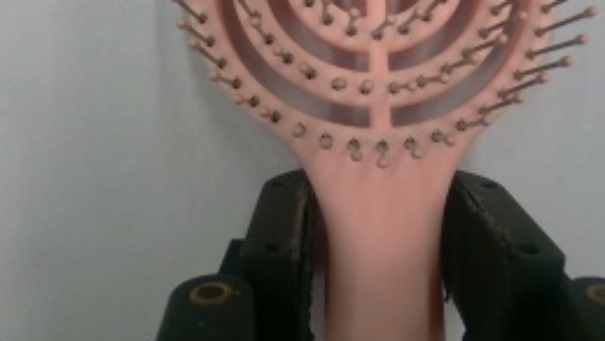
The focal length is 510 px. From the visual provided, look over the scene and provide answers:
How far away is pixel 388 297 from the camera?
0.247 ft

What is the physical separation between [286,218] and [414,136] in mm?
23

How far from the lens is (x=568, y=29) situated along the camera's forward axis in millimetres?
103

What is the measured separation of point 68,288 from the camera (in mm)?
118

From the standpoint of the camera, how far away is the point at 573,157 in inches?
4.15

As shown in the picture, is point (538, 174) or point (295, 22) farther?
point (538, 174)

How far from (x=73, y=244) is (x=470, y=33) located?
3.72 inches

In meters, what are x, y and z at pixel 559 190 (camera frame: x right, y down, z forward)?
(0.056, 0.004, 0.106)

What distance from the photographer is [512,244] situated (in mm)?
67

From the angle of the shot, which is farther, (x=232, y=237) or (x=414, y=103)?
(x=232, y=237)

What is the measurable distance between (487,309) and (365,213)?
0.022 m

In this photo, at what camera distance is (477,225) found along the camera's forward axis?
0.076 metres

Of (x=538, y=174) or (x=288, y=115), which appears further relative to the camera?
(x=538, y=174)

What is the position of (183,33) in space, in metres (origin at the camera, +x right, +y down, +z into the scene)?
(-0.025, -0.029, 0.110)

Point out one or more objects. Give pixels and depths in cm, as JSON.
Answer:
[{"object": "pink hairbrush", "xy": [381, 75], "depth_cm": 7.8}]

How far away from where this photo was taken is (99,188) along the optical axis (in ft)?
0.377

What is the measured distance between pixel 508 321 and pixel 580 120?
0.059 m

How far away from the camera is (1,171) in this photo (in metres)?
0.116
